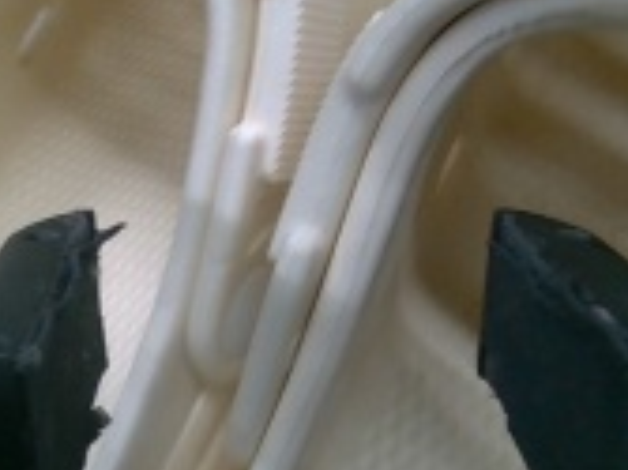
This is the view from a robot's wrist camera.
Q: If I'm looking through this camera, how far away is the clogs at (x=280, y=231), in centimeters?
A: Approximately 10.6 centimeters.
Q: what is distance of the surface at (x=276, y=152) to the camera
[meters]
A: Somewhere near 0.109 meters.
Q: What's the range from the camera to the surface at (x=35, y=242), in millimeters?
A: That's 93 millimeters.
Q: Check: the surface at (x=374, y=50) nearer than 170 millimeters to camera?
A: Yes.
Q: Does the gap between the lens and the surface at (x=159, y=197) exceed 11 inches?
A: No.
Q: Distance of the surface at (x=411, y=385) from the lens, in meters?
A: I'd say 0.173 meters.
